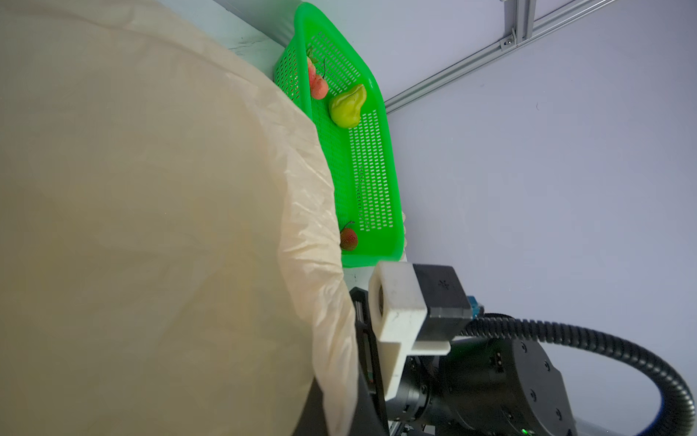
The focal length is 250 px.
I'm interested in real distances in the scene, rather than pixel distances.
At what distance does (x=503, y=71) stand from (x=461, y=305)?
73.7 centimetres

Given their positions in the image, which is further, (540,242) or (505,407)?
(540,242)

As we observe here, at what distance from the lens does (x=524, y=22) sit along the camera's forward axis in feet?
1.771

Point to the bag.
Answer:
(146,225)

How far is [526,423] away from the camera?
157 millimetres

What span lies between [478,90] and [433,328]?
734 millimetres

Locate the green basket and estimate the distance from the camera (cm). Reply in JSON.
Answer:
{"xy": [368, 168], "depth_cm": 53.4}

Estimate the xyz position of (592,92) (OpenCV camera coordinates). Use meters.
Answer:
(0.542, -0.261, 0.566)

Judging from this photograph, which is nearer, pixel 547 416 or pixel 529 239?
pixel 547 416

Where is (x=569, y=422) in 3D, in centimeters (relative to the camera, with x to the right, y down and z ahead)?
(14.1, 12.2, 16.5)

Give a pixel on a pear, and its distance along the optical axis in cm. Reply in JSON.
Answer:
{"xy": [347, 108], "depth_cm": 49.4}

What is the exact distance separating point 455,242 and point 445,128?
310 millimetres

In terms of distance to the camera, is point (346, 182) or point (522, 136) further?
point (522, 136)

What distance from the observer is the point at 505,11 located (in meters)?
0.535

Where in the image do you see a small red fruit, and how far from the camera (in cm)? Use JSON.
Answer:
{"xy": [348, 238], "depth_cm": 46.6}

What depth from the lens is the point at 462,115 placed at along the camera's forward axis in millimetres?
702

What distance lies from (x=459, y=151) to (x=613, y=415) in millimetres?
670

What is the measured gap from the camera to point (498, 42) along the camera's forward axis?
62.3 centimetres

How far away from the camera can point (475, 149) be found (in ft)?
2.274

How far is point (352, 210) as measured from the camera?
52.5 centimetres

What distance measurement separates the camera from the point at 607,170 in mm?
563
